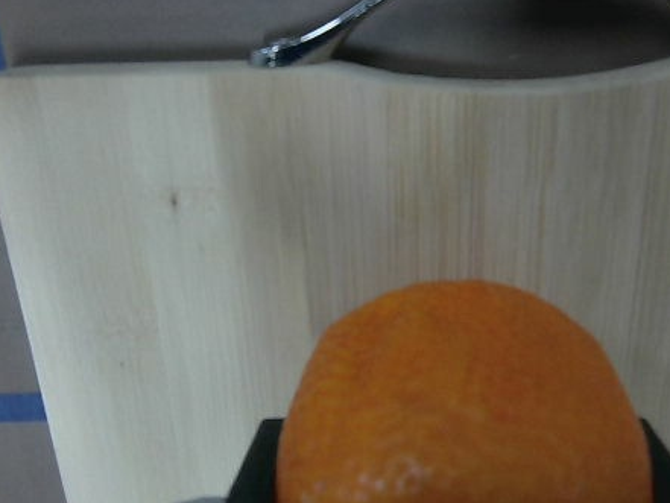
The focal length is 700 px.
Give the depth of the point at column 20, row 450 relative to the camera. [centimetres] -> Somewhere near 23.0 centimetres.
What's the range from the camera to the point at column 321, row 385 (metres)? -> Depth: 0.132 metres.
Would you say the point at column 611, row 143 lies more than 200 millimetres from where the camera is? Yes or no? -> No
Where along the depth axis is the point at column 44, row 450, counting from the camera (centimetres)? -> Close to 22.9 centimetres.
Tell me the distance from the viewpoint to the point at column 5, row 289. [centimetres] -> 20.7 centimetres or so.
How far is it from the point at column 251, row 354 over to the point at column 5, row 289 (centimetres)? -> The distance is about 7.4 centimetres.
